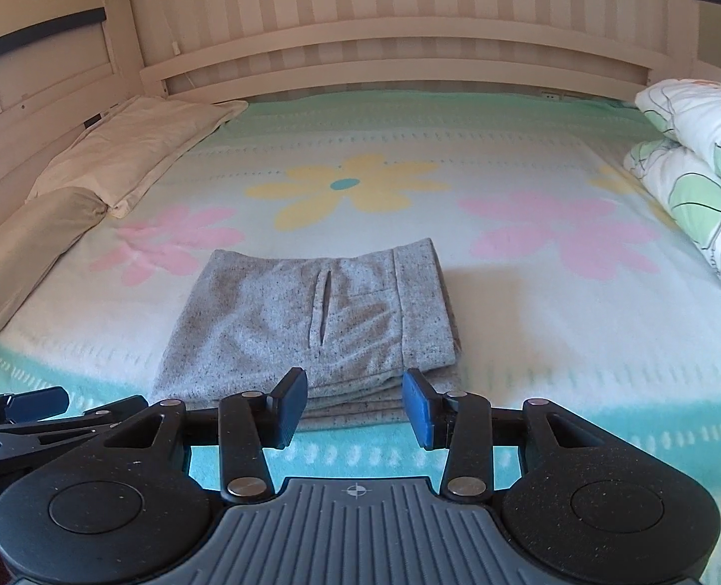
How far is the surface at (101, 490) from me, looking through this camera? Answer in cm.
4.6 centimeters from the camera.
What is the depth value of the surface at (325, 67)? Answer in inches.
Roughly 39.3 inches from the viewpoint.
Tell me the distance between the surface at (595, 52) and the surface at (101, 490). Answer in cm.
Approximately 128.2 centimeters.
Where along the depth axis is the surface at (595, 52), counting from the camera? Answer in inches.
Around 30.0 inches.
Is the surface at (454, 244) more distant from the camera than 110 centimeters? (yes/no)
no
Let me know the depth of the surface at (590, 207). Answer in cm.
Looks like 51.9 centimeters.
